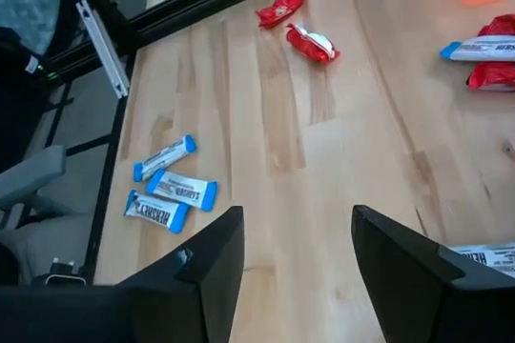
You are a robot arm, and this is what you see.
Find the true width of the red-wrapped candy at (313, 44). approximately 2.8 cm
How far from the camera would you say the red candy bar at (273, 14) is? approximately 43.1 cm
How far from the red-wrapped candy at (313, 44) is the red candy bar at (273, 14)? approximately 10.7 cm
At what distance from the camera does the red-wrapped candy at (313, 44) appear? approximately 36.3 cm
